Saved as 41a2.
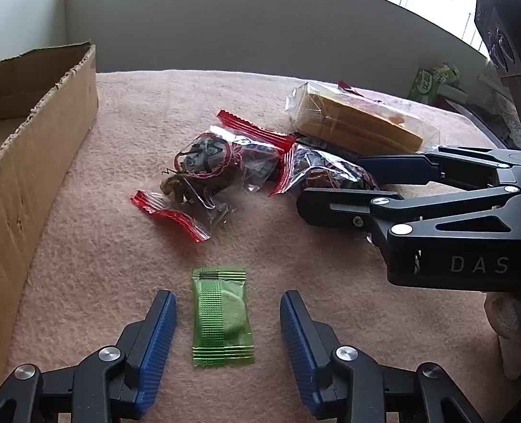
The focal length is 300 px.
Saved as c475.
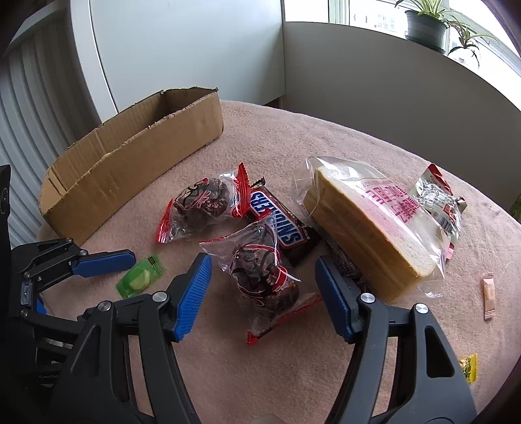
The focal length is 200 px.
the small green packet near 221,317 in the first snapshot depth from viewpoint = 11.6cm
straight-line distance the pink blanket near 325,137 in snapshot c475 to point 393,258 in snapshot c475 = 19.8cm
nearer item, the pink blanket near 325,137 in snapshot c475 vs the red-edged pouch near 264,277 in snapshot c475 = the red-edged pouch
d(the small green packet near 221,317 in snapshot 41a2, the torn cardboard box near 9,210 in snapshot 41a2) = 9.9cm
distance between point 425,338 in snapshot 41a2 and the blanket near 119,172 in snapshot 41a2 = 20.8cm
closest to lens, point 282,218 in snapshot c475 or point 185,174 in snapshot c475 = point 282,218 in snapshot c475
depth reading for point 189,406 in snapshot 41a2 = 9.0cm
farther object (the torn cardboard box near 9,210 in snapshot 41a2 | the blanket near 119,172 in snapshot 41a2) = the blanket
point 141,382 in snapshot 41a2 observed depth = 6.7cm
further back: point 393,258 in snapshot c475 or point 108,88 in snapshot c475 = point 108,88 in snapshot c475
